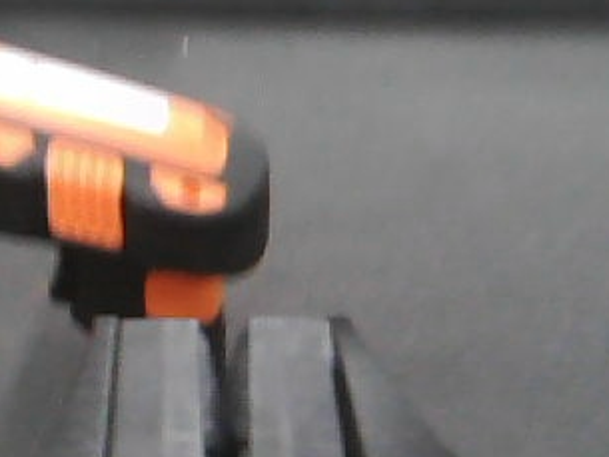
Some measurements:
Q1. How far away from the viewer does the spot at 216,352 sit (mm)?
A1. ~118 millimeters

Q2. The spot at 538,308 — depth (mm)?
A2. ~500 millimeters

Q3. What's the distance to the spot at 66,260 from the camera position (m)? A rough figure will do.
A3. ~0.31 meters

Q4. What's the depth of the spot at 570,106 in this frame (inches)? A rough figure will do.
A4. ~27 inches

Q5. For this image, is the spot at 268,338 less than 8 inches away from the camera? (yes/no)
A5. yes

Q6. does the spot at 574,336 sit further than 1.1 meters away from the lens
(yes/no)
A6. no

